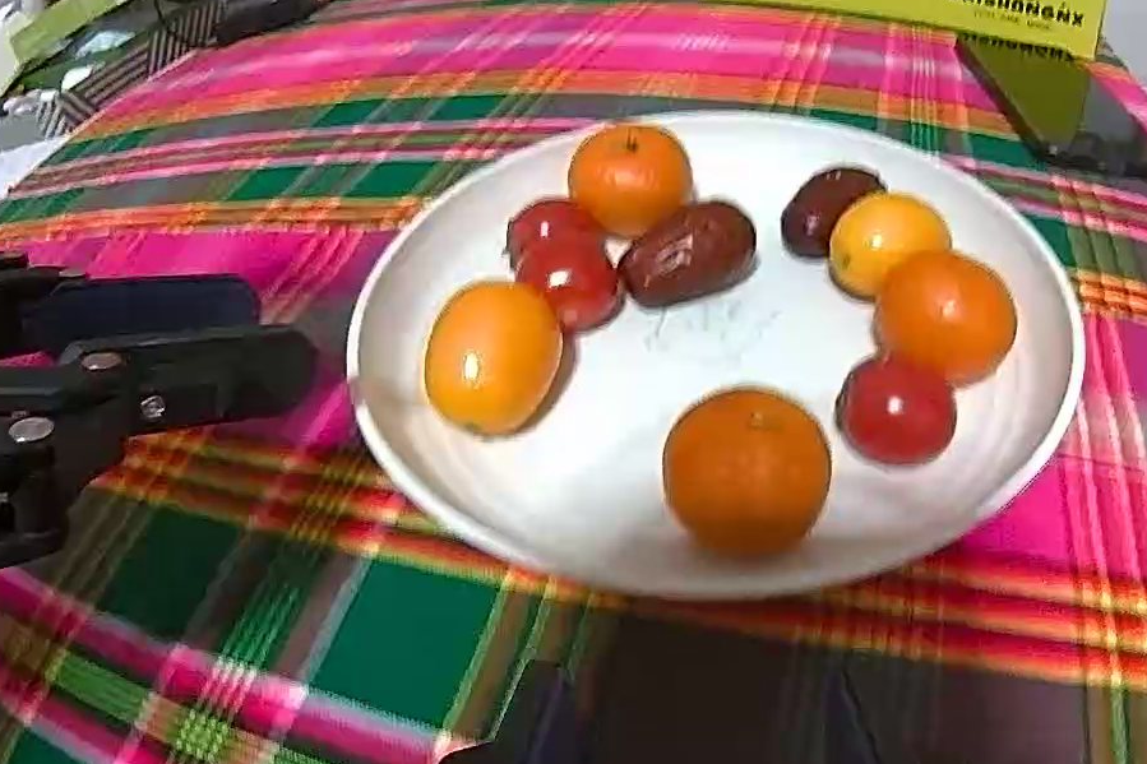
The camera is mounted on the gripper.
**Of the black phone at (1063, 109) and the orange at (744, 461), how many sit further right in the photo than the orange at (744, 461): one or none?**
one

**If the robot kept only the left half of the image, would the black phone at (1063, 109) still be visible?**
no

